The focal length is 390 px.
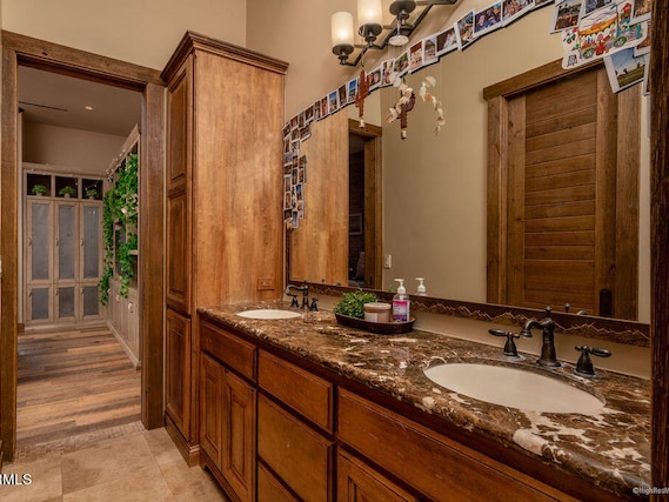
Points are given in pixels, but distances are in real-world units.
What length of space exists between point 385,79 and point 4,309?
2.50 meters

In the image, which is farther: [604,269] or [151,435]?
[151,435]

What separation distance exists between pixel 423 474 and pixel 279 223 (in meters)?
1.90

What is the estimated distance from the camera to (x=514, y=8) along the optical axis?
132 centimetres

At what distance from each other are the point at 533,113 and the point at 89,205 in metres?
6.46

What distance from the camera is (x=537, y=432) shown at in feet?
2.36

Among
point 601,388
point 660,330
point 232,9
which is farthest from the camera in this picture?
point 232,9

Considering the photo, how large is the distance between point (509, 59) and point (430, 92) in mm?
327

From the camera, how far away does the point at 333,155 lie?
84.0 inches

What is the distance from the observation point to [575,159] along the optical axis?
1.19m

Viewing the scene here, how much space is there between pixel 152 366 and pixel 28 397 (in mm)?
1392

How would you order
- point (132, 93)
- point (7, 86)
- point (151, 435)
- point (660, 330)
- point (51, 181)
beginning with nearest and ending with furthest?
1. point (660, 330)
2. point (7, 86)
3. point (151, 435)
4. point (132, 93)
5. point (51, 181)

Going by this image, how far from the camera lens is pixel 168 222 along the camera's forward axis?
2646 mm

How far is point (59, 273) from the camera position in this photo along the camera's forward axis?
18.5ft

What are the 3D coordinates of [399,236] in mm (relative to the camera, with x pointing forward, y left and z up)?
(1715, -283, 62)

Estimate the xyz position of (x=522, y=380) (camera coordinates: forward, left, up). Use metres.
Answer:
(1.11, -0.53, -0.37)

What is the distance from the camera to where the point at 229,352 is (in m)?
1.83

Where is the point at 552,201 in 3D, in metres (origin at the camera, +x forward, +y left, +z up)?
(1.25, -0.69, 0.16)

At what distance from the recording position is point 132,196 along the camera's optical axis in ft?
12.9

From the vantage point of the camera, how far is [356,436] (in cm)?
109

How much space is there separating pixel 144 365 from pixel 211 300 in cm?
90

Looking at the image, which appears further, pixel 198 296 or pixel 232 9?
pixel 232 9
